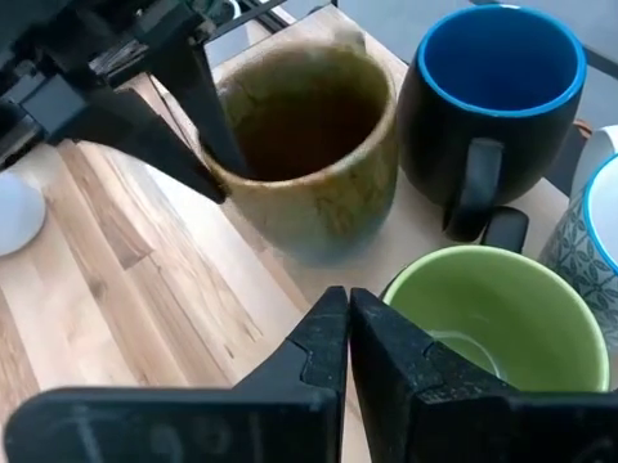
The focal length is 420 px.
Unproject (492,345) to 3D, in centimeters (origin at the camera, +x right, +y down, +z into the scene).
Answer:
(10.1, 6.3, 22.8)

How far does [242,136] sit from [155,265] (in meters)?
0.31

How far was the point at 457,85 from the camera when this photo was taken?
270 mm

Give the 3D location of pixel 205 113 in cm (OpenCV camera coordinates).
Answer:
(-4.7, -5.3, 18.8)

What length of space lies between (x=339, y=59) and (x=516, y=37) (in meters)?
0.12

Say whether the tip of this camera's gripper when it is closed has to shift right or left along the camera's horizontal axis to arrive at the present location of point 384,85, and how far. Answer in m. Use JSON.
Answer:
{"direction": "right", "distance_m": 0.025}

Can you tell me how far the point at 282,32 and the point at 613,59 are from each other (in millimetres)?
1775

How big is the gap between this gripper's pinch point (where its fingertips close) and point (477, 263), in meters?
0.10

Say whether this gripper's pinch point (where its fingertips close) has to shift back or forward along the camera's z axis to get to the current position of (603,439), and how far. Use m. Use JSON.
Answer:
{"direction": "back", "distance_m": 0.074}

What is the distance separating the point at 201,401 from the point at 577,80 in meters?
0.25

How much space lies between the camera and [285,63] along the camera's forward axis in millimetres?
222

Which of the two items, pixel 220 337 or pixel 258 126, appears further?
pixel 220 337

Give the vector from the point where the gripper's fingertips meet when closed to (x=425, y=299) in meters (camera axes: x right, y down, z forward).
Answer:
(0.048, 0.014, 0.098)

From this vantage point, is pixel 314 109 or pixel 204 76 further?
pixel 314 109

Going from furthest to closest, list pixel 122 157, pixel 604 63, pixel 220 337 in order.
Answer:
pixel 604 63 → pixel 122 157 → pixel 220 337

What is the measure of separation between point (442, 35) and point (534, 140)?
83 millimetres

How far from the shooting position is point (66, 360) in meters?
0.45

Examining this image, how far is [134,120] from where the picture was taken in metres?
0.18

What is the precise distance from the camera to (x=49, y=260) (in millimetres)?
513

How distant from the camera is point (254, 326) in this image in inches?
17.15

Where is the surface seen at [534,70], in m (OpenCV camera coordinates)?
(0.137, -0.098, 0.251)

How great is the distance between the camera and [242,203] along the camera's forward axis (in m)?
0.20

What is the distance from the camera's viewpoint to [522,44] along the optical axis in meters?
0.25

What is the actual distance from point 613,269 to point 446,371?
14.2cm

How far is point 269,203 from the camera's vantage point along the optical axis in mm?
191

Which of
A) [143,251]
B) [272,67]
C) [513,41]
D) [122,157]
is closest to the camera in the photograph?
[272,67]
